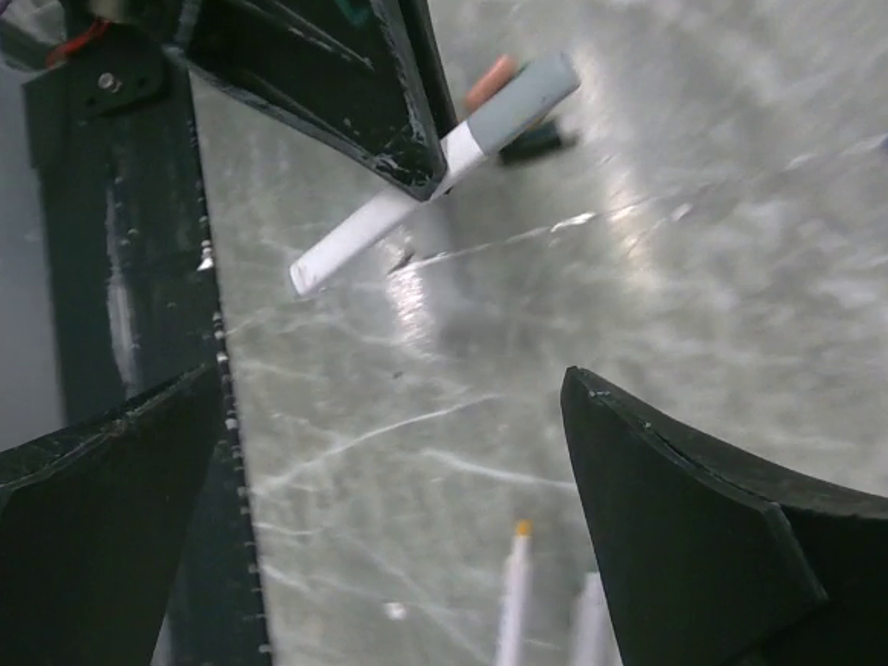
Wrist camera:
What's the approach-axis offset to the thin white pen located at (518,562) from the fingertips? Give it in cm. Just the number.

0.8

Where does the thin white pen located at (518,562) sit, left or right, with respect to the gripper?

right

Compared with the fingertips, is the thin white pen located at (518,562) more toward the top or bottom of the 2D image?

bottom

